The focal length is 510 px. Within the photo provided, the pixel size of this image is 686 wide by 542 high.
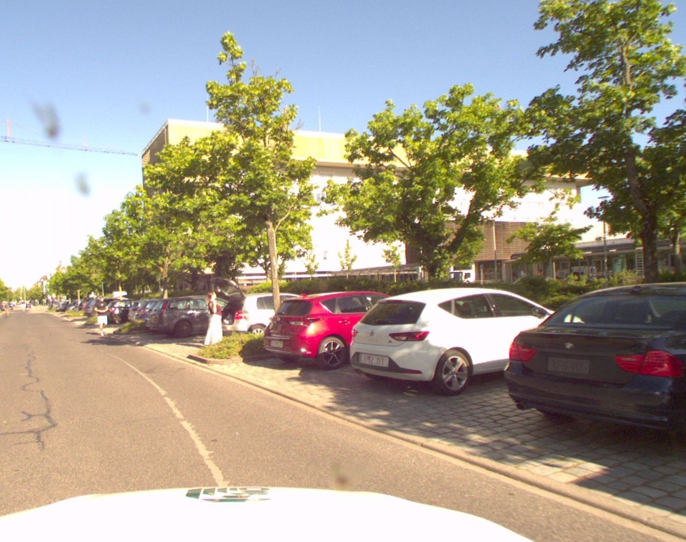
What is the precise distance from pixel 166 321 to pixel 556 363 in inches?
576

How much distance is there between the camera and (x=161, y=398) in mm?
7457

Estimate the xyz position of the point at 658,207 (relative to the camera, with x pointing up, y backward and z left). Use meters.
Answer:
(1.59, -15.83, -7.87)

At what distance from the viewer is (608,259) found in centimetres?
5959

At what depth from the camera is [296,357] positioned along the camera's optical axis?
32.6ft

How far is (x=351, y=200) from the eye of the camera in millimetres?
23577

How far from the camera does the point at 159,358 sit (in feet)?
42.0

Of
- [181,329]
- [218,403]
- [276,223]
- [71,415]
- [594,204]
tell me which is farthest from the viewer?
[181,329]

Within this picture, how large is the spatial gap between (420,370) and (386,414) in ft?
3.25

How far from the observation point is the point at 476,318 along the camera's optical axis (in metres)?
8.05

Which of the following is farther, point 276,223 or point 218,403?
point 276,223

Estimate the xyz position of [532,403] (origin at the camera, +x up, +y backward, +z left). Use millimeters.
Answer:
(-1307, -5612, -1774)

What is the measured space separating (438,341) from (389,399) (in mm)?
1058

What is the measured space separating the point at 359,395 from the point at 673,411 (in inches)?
152

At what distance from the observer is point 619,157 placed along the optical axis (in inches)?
644

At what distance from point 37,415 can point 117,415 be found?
113 centimetres

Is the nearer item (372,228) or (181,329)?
(181,329)

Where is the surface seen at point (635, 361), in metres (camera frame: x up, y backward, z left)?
(-0.76, -4.99, -2.35)

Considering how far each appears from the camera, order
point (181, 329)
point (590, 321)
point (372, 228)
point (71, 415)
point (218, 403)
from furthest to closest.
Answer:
point (372, 228) > point (181, 329) > point (218, 403) > point (71, 415) > point (590, 321)

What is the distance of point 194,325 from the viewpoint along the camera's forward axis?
18.0m

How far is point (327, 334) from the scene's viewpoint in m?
9.99

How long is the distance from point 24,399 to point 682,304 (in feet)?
27.6

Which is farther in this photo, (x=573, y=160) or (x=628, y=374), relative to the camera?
(x=573, y=160)
